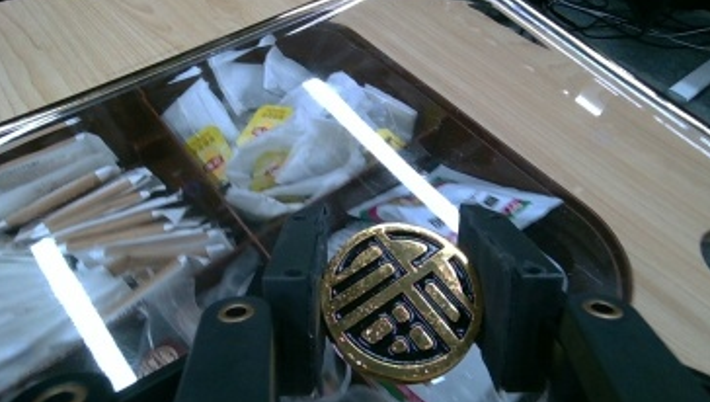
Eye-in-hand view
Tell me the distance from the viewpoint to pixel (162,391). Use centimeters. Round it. 6
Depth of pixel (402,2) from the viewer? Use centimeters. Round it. 41
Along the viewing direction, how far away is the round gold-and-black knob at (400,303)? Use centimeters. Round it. 9
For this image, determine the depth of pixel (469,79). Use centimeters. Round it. 35
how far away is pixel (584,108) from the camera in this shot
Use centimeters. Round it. 33
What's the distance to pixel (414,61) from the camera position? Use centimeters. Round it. 36
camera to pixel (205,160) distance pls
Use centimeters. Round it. 24
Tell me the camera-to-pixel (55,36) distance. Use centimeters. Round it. 35
